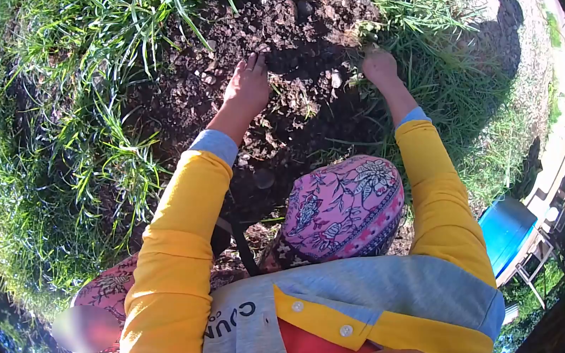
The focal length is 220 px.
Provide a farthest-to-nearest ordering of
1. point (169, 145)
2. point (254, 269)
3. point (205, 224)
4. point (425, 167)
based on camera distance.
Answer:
point (169, 145), point (254, 269), point (425, 167), point (205, 224)

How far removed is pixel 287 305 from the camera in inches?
7.16

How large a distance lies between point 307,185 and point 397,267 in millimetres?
158

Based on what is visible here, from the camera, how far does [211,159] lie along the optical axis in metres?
0.266

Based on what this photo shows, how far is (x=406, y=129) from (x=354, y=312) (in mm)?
309

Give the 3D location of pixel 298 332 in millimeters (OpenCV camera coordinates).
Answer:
(14, 142, 161)

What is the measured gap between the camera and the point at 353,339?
0.478 ft

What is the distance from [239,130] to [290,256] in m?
0.207

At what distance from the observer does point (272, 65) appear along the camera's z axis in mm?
420

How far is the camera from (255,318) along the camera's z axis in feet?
0.550

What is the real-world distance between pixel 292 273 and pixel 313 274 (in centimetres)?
2.4

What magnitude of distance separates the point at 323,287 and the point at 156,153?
448 millimetres

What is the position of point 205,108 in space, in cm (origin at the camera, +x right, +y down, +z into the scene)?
(-16.8, -14.7, 43.5)

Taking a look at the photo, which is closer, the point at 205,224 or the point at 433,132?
the point at 205,224

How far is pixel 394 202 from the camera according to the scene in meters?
0.229

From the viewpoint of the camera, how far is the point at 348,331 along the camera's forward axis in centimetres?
15.1

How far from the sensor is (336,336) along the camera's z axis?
5.95 inches

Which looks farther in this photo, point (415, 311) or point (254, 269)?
point (254, 269)

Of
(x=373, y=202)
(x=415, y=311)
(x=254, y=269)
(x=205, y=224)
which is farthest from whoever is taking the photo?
(x=254, y=269)

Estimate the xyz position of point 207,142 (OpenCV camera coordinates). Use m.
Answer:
(-0.103, -0.046, 0.284)

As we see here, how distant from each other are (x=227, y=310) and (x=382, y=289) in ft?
0.531

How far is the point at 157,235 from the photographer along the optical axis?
0.198m

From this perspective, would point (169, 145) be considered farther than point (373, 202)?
Yes
